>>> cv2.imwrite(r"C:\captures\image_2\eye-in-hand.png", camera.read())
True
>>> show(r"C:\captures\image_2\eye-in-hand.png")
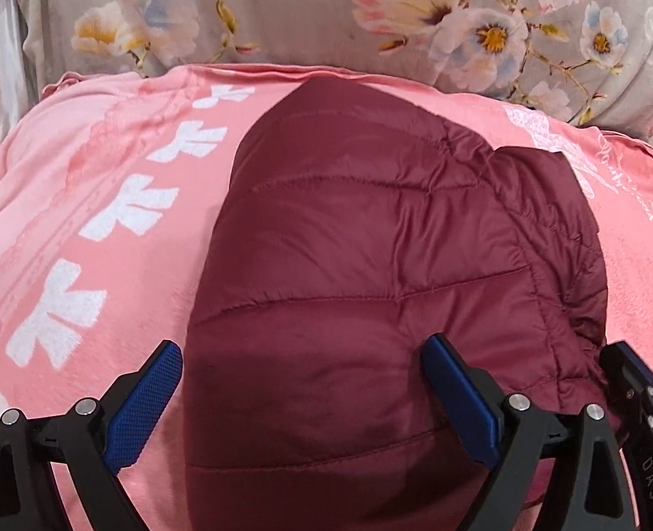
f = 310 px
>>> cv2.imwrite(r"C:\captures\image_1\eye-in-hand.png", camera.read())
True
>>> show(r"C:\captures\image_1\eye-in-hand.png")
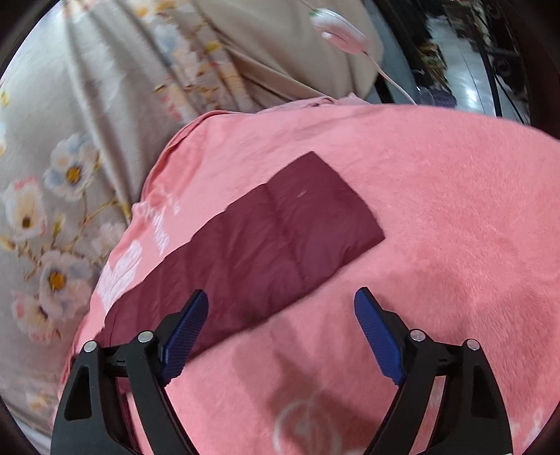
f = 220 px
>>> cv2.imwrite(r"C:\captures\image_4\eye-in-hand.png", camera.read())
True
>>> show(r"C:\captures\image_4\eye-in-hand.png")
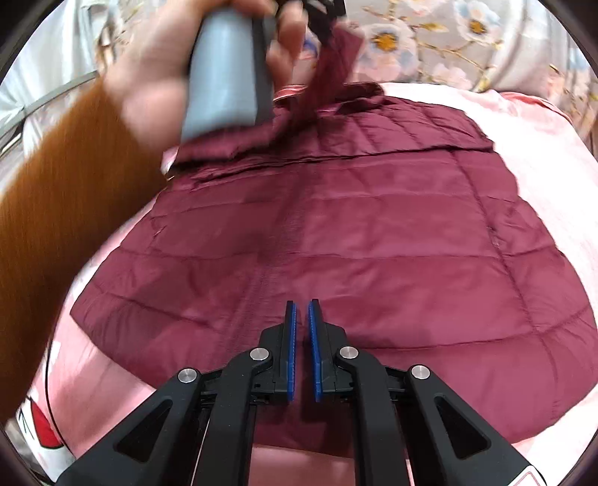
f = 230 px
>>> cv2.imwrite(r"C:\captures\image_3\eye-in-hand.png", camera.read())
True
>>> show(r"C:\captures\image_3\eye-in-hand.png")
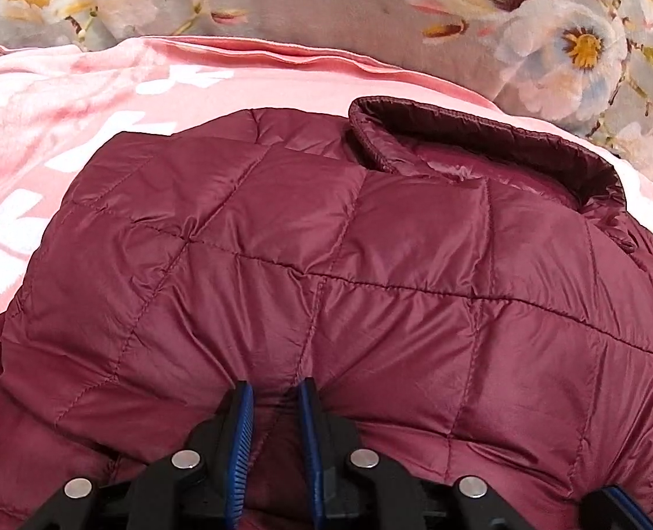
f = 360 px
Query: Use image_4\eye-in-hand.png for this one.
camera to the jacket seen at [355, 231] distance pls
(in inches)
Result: From where the picture was taken, the jacket seen at [355, 231] is about 6.7 inches away.
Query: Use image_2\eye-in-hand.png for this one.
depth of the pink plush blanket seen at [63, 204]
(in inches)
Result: The pink plush blanket seen at [63, 204] has a depth from the camera of 11.5 inches.
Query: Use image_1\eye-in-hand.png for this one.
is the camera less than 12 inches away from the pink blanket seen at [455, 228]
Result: yes
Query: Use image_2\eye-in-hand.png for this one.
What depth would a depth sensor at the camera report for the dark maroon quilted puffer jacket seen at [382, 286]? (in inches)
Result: From the lens, the dark maroon quilted puffer jacket seen at [382, 286] is about 5.0 inches away.
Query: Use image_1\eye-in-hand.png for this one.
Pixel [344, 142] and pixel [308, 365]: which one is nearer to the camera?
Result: Of pixel [308, 365] and pixel [344, 142], the one nearer the lens is pixel [308, 365].
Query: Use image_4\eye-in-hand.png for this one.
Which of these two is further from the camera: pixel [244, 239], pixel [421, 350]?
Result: Of pixel [244, 239] and pixel [421, 350], the one with the larger depth is pixel [244, 239].
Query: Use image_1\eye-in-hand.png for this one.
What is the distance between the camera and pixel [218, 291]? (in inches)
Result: Measured from the camera, pixel [218, 291] is 8.6 inches away.
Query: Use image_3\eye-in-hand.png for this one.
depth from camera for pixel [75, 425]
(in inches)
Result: The camera sees pixel [75, 425] at a depth of 3.3 inches.
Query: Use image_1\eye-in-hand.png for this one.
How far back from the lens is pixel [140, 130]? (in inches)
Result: The range from the camera to pixel [140, 130] is 18.5 inches.
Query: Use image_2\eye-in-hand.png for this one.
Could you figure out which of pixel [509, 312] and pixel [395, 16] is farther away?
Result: For pixel [509, 312] versus pixel [395, 16], the deeper object is pixel [395, 16].
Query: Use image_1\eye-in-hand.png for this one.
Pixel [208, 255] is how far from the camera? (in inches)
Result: The range from the camera to pixel [208, 255] is 10.2 inches.
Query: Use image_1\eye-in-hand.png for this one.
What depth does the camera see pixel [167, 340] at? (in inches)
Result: In camera coordinates, pixel [167, 340] has a depth of 2.8 inches.
